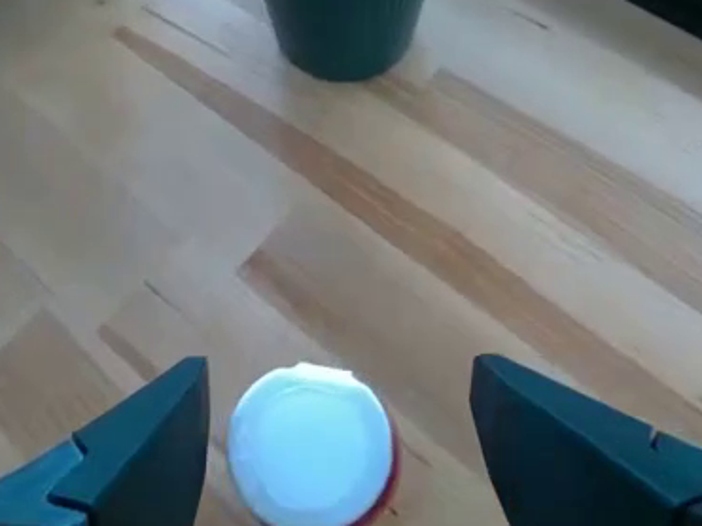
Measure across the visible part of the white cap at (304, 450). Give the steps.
Physical span: about 2.6 cm
Edge pixels: (229, 450), (392, 450)
Span in the image = 392 - 229 = 163 px
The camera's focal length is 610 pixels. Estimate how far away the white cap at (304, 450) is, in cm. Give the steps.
Depth = focal length * physical span / span in the image = 610 * 2.6 / 163 = 9.7 cm
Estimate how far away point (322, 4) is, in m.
0.196
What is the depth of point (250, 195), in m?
0.224
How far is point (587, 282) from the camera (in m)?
0.203
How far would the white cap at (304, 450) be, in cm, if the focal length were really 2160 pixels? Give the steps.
Depth = focal length * physical span / span in the image = 2160 * 2.6 / 163 = 34.5 cm
